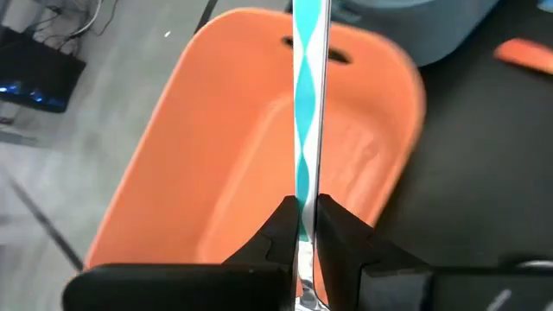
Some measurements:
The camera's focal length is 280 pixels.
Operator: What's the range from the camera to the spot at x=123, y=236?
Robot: 253mm
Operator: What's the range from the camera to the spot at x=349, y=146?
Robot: 274mm
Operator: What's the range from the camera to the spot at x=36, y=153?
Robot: 2445mm
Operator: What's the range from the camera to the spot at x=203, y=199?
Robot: 310mm
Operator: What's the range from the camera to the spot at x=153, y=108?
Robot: 1820mm
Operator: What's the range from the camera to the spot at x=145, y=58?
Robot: 1970mm
